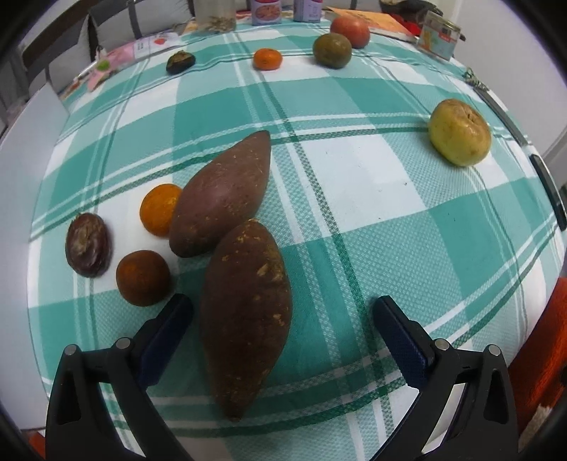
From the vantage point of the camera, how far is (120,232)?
4.91 inches

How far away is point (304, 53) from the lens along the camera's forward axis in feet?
0.727

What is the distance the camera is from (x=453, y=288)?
0.108 m

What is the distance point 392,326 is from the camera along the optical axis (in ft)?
0.276

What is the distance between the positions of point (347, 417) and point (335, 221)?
0.114 metres

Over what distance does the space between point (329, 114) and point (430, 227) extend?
0.121 m

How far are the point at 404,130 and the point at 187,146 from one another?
188 millimetres

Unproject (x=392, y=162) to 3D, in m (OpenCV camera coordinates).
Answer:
(0.084, -0.055, 0.145)

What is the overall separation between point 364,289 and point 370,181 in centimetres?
7.3

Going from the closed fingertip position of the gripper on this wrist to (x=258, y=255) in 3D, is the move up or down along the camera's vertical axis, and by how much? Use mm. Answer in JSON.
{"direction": "up", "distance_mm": 27}

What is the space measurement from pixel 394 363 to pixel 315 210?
0.101 meters

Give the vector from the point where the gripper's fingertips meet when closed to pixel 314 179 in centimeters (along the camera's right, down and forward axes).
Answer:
(2.2, -7.1, 0.7)

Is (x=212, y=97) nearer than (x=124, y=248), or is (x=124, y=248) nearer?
(x=124, y=248)

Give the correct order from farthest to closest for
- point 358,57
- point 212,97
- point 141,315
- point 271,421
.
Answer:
point 358,57, point 212,97, point 141,315, point 271,421

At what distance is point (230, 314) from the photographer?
0.073 metres

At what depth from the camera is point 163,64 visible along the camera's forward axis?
0.765 feet

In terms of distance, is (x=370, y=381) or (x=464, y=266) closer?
(x=370, y=381)

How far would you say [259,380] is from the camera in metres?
0.073

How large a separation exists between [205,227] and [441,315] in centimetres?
14.4

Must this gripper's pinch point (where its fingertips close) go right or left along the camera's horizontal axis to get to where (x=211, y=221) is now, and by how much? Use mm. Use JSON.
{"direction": "left", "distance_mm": 31}

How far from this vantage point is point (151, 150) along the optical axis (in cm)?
15.2

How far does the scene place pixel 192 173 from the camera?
14.0 centimetres

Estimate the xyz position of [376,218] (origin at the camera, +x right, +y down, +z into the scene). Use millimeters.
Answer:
(59, -10, 127)

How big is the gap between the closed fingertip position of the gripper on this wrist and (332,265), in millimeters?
37

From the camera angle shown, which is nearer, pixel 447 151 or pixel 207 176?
pixel 207 176

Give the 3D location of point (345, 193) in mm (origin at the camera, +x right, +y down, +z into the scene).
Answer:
(41, -27, 133)

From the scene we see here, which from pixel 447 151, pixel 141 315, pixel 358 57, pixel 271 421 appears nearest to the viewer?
pixel 271 421
